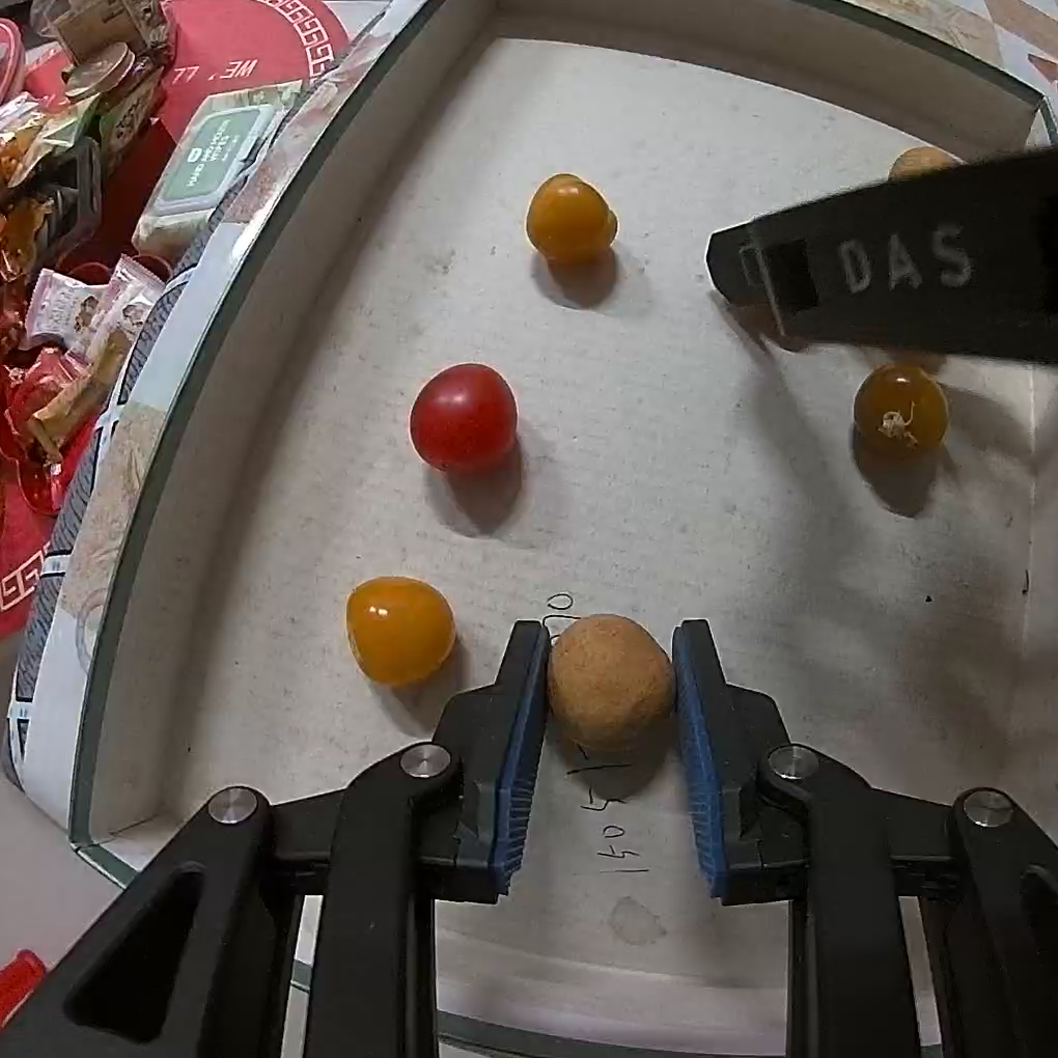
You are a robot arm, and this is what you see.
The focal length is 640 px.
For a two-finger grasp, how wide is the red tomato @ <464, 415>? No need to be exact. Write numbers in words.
Twenty-one millimetres
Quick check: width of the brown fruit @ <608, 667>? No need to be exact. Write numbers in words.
Twenty-three millimetres
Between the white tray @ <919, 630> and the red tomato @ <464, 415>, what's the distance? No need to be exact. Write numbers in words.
One hundred fourteen millimetres
